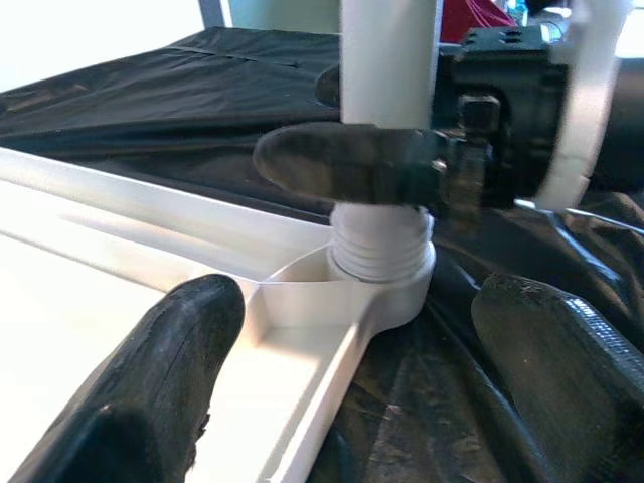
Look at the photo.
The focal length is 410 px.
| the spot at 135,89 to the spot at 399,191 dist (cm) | 52.4 |
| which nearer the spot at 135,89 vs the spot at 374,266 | spot at 374,266 |
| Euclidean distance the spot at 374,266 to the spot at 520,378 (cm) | 9.7 |
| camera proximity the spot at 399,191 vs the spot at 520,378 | spot at 520,378 |
